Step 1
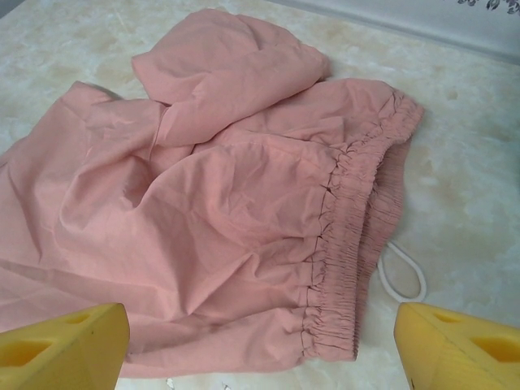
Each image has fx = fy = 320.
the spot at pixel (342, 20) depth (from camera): 47.2 centimeters
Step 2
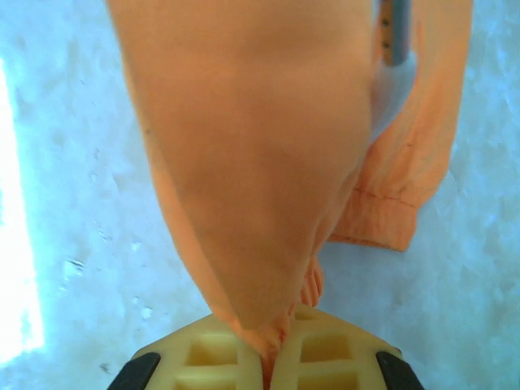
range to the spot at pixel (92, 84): 21.7 centimeters
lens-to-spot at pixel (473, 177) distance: 32.5 centimeters
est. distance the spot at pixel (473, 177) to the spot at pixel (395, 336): 18.0 centimeters
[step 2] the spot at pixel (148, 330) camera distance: 22.3 centimeters
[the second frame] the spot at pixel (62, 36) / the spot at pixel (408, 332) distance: 36.6 centimeters
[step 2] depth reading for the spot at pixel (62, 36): 21.3 centimeters
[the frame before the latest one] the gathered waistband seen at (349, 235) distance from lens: 29.0 centimeters
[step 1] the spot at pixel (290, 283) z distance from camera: 28.8 centimeters
